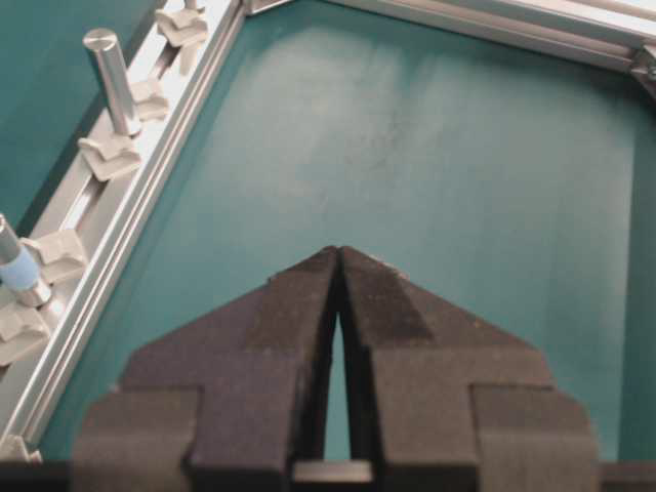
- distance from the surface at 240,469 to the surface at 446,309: 45 mm
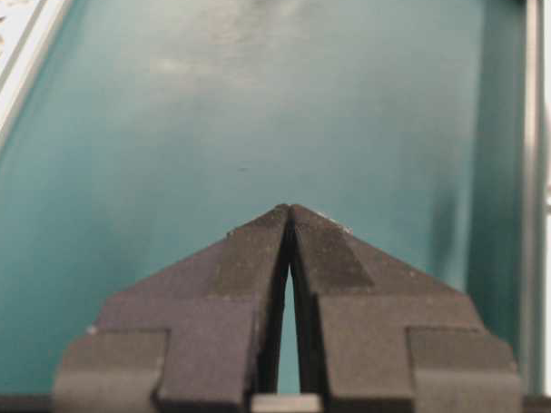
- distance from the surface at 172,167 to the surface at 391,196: 101 mm
